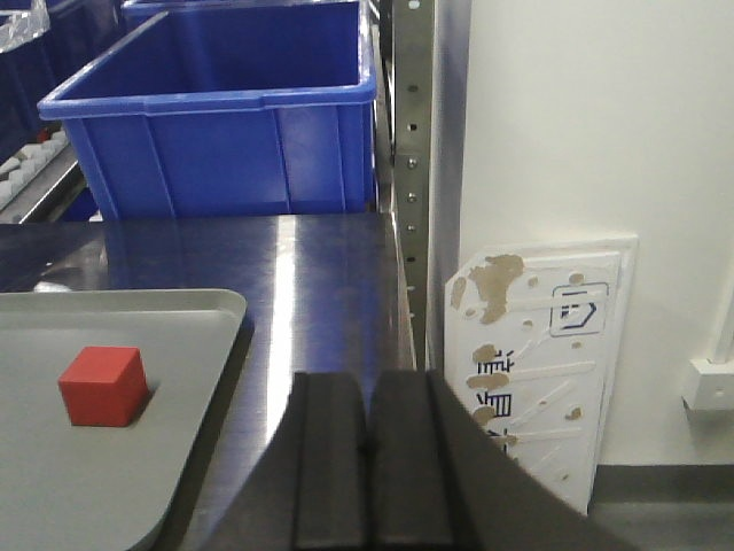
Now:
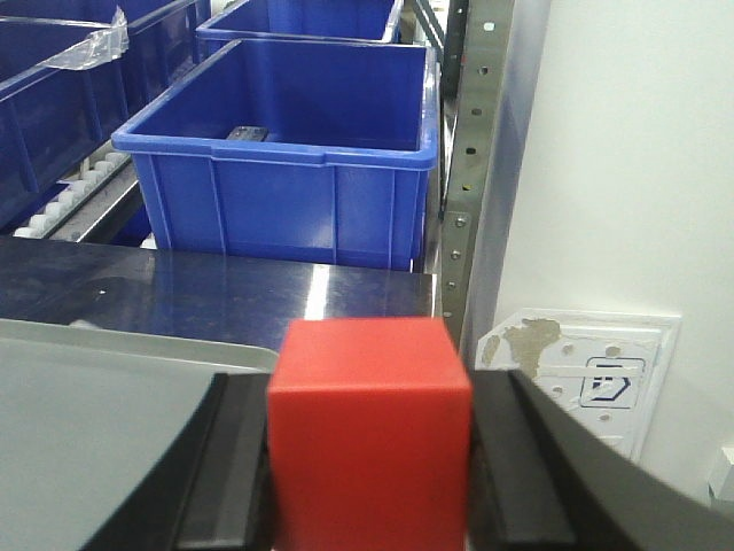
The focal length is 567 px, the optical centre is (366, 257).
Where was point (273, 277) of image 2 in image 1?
[226, 231]
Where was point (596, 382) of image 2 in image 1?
[564, 311]
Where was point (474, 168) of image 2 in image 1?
[418, 106]
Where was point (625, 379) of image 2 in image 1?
[591, 304]
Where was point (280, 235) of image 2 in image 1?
[229, 191]
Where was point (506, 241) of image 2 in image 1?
[460, 182]
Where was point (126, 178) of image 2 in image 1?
[65, 160]
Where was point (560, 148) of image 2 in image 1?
[501, 80]
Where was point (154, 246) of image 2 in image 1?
[100, 219]
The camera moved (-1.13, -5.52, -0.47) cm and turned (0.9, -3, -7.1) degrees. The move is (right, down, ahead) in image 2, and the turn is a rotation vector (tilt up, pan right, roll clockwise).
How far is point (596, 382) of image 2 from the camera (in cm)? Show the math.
Same point in image 1: (564, 311)
Lens distortion: small
With the camera's turn undone = (564, 311) rotated by (-0.9, 3, 7.1) degrees = (589, 348)
Disparity in y = 348 - 382 = -34 px
Pixels from centre = 348 - 257 = 91 px
Depth = (focal length * move down - pixels from centre * move ahead) / disparity = (567 * (-5.52) - 91 * (-0.47)) / (-34) = (-3129.84 - (-42.77)) / (-34) = -3087.07 / (-34) = 90.8 cm
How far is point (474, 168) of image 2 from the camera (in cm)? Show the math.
Same point in image 1: (418, 106)
Lens distortion: small
With the camera's turn undone = (418, 106) rotated by (-0.9, 3, 7.1) degrees = (466, 124)
Disparity in y = 124 - 168 = -44 px
Pixels from centre = 124 - 257 = -133 px
Depth = (focal length * move down - pixels from centre * move ahead) / disparity = (567 * (-5.52) - (-133) * (-0.47)) / (-44) = (-3129.84 - 62.51) / (-44) = -3192.35 / (-44) = 72.6 cm
